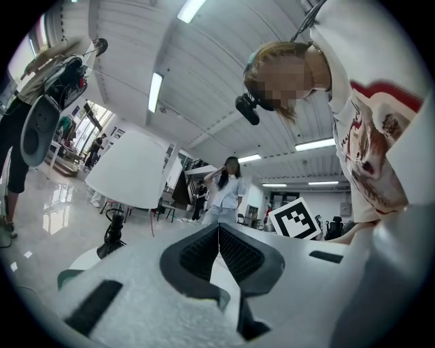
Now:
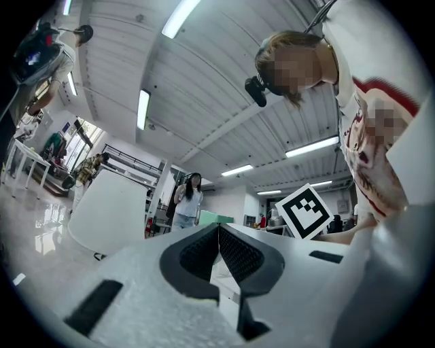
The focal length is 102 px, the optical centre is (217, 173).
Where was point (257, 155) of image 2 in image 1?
[267, 146]
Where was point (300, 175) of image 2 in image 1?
[308, 171]
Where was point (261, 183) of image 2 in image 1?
[267, 175]
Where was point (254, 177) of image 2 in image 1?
[261, 168]
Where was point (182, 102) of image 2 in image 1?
[195, 86]
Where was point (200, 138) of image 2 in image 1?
[210, 123]
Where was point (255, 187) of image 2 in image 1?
[261, 179]
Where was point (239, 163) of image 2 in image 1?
[247, 152]
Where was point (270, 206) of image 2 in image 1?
[273, 199]
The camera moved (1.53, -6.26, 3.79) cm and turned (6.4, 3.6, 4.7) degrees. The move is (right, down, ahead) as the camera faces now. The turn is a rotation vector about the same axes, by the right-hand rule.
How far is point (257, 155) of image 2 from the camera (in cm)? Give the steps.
In image 1: (267, 146)
Lens distortion: small
Corrected for the turn = (267, 146) rotated by (-6.4, -3.6, -4.7) degrees = (256, 155)
Shift in x = 256 - 257 = -1 px, too small to triangulate
Depth: about 306.1 cm
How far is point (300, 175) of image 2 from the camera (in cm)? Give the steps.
In image 1: (308, 171)
Lens distortion: too large to triangulate
Depth: about 346.9 cm
